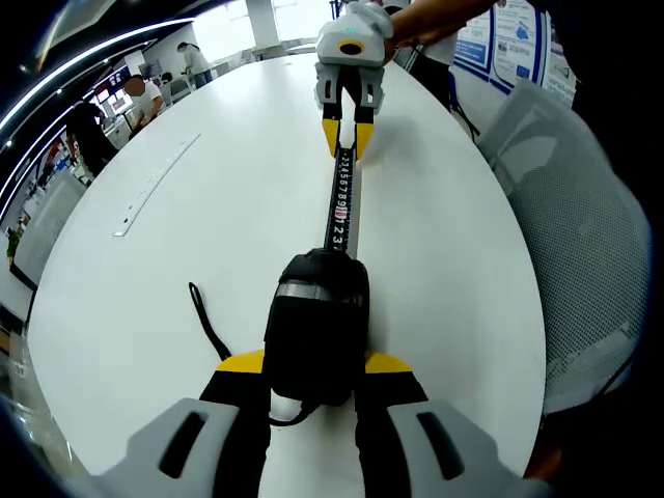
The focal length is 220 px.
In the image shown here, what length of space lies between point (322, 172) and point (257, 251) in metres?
0.136

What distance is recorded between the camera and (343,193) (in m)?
0.231

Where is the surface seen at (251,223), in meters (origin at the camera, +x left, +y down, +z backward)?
(0.076, -0.039, -0.242)

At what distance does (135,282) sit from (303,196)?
0.843ft

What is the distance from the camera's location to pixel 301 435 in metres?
0.126

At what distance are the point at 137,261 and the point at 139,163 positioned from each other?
47.4 cm

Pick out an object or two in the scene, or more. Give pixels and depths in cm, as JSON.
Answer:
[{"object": "case", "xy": [316, 325], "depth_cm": 8.8}]

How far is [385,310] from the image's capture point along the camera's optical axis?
0.172 metres

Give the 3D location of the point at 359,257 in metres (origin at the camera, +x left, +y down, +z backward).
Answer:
(-0.038, 0.000, -0.201)

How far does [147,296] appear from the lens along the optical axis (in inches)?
8.21

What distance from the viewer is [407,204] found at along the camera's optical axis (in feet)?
0.747

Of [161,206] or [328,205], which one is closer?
[328,205]

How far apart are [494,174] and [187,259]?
1.498ft

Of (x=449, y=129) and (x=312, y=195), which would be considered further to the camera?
(x=449, y=129)

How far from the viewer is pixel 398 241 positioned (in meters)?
0.205

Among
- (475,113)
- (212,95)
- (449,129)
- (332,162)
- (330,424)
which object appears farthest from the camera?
(475,113)

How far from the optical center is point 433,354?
146 mm

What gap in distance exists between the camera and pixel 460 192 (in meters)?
0.231
